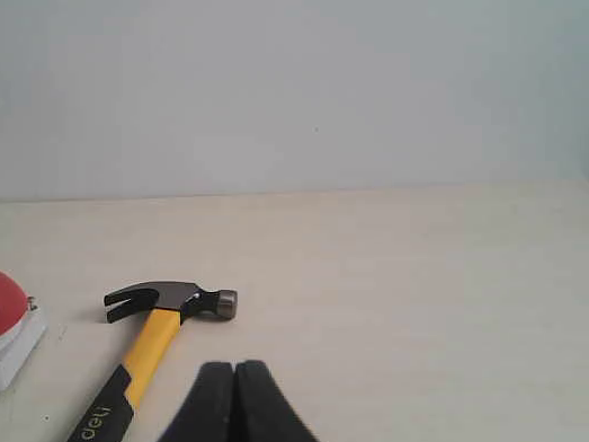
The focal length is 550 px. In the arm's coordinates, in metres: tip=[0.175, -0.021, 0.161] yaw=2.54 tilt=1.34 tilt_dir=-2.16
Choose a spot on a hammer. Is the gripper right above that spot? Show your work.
Hammer: at (128, 377)
Going straight down, the gripper lands: below the picture
Error right in the picture ≈ -0.075 m
Error up in the picture ≈ 0.190 m
Picture right, in the arm's axes = (cos(yaw), sin(yaw)) = (cos(2.54), sin(2.54)) = (-0.824, 0.566)
Picture up, in the arm's axes = (-sin(yaw), cos(yaw)) = (-0.566, -0.824)
Move = error right × picture right + error up × picture up = -0.075 × (-0.824, 0.566) + 0.190 × (-0.566, -0.824) = (-0.046, -0.199) m
Target = tip + move = (0.175, -0.021) + (-0.046, -0.199) = (0.129, -0.220) m
Distance to move = √((-0.046)² + (-0.199)²) = 0.204 m
Lined up (within 0.02 m)? 0.204 ≥ 0.02, so no
